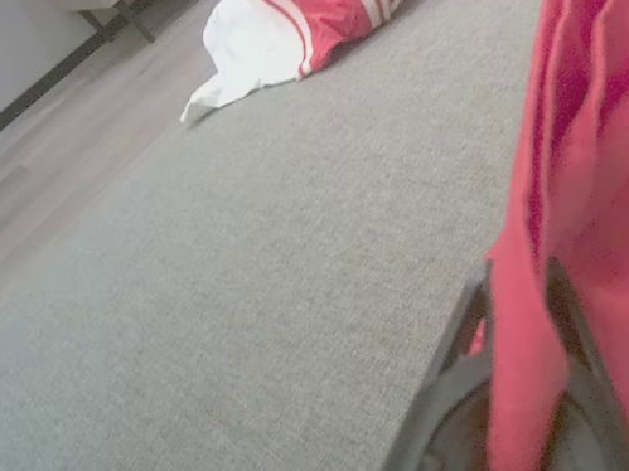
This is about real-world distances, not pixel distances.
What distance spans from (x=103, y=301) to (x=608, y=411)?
0.34 m

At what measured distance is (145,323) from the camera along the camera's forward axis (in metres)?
0.34

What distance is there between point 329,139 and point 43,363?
0.19 m

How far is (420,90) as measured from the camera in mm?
325

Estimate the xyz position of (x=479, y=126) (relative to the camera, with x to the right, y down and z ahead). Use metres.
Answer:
(0.072, -0.049, 0.271)

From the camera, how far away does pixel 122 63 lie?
2130mm

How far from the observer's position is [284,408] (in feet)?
0.78

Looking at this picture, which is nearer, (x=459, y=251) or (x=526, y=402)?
(x=526, y=402)

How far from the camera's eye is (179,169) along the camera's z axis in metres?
0.44

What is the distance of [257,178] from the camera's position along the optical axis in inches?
14.24

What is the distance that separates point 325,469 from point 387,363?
0.126 ft

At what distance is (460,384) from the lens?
0.249 ft

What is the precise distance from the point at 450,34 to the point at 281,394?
0.23 metres

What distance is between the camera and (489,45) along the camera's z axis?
319 millimetres

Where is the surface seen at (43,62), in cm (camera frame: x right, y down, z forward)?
(-83.7, -55.9, 231.5)

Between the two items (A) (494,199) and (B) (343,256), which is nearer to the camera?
(A) (494,199)

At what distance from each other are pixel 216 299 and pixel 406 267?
104 mm

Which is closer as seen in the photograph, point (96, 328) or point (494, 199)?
point (494, 199)

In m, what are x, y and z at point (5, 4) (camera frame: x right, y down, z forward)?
(-0.910, -0.708, 2.218)

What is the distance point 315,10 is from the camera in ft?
1.38

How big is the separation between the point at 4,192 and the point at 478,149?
183.3 cm

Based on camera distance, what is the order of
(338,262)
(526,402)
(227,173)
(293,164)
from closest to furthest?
(526,402) → (338,262) → (293,164) → (227,173)

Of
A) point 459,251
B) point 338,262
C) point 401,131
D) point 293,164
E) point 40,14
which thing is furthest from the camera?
point 40,14
